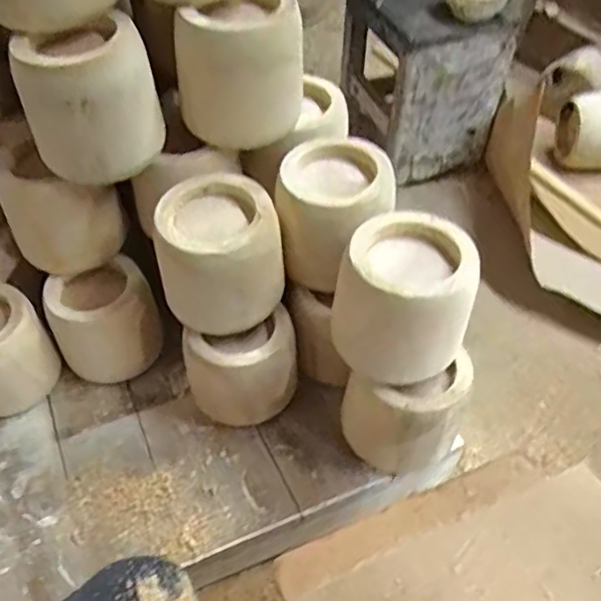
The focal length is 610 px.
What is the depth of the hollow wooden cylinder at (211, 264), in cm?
67.2
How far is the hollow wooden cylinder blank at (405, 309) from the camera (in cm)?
61.9
